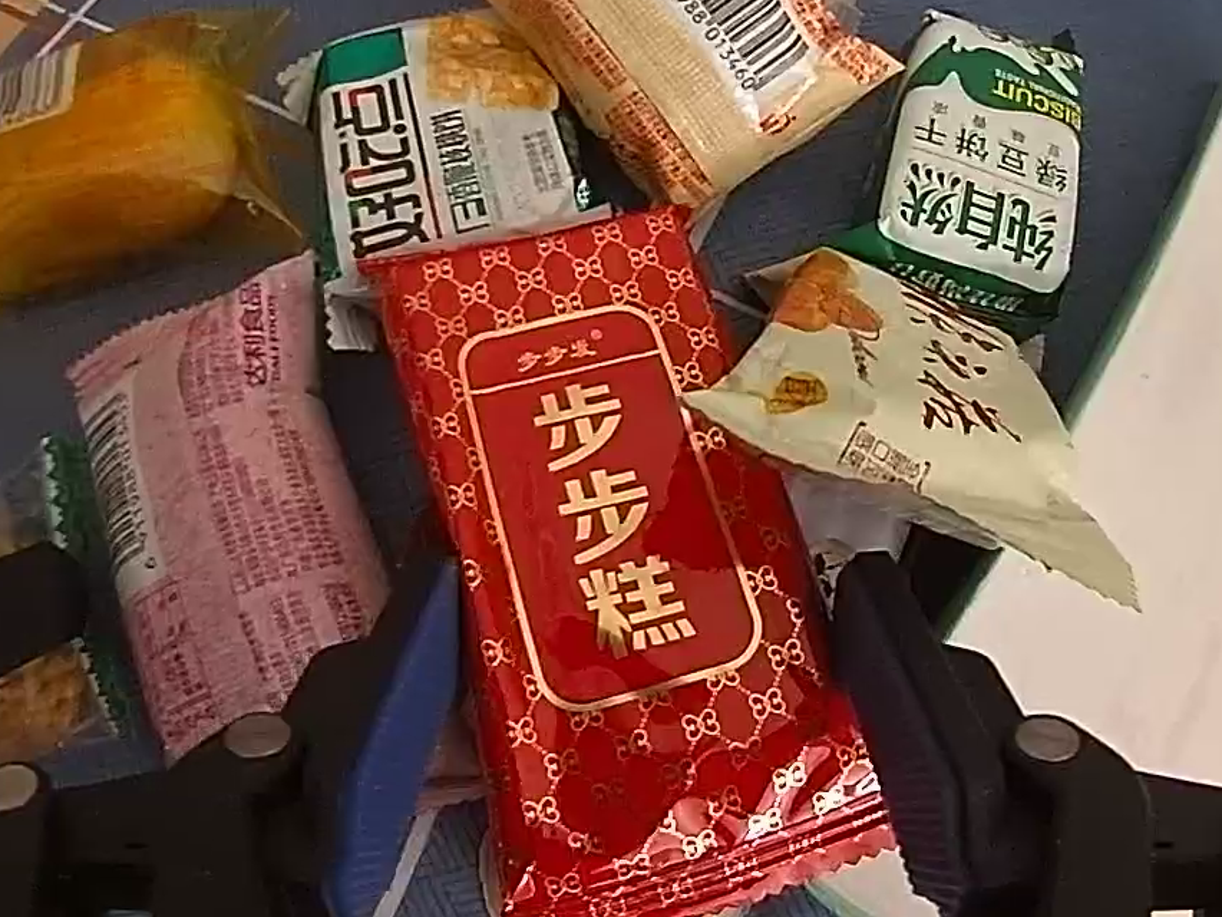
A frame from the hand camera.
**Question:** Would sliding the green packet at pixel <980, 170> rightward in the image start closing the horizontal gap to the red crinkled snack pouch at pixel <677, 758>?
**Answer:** no

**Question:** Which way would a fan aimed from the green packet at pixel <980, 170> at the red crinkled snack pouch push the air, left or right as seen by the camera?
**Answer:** left

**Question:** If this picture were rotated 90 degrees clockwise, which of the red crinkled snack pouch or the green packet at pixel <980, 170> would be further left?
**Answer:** the red crinkled snack pouch

